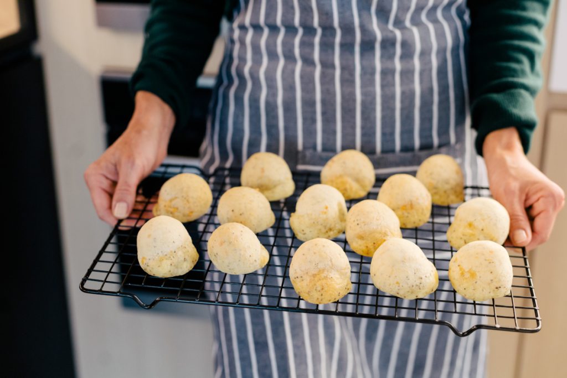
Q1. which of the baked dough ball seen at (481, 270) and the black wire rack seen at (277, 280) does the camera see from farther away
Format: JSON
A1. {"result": "black wire rack"}

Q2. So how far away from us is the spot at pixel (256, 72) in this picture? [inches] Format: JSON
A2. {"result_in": 36}

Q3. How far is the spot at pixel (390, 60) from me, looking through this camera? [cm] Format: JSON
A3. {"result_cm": 89}

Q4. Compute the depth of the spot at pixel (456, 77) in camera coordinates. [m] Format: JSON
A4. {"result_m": 0.92}

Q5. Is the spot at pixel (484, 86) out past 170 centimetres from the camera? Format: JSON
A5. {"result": false}

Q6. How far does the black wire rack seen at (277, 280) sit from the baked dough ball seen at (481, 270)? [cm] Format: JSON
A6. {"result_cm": 21}

